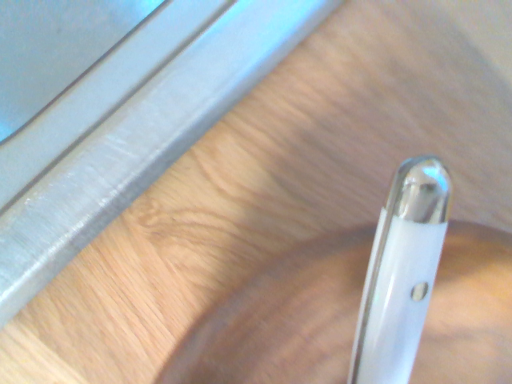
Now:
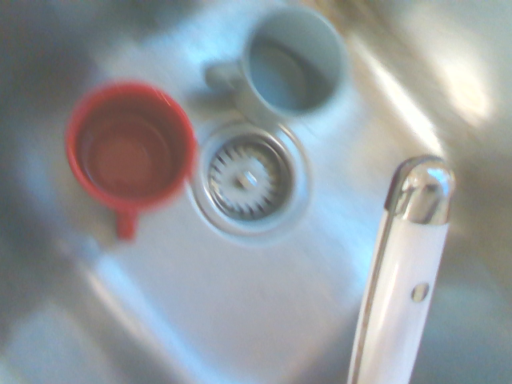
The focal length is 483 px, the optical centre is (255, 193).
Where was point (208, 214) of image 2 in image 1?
out of view
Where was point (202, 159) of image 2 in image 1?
out of view
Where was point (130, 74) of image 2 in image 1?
out of view
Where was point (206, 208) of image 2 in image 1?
out of view
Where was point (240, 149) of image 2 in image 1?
out of view
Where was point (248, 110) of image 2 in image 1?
out of view
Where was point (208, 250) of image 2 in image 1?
out of view
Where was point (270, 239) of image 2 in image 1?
out of view
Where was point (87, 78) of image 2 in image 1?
out of view
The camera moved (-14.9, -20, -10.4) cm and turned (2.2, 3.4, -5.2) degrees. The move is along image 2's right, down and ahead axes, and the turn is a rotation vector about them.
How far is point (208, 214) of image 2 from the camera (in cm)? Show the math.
In image 1: out of view, so can't triangulate
Estimated depth ≈ 42.7 cm
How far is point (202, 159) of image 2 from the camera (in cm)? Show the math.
In image 1: out of view, so can't triangulate
Estimated depth ≈ 43.2 cm
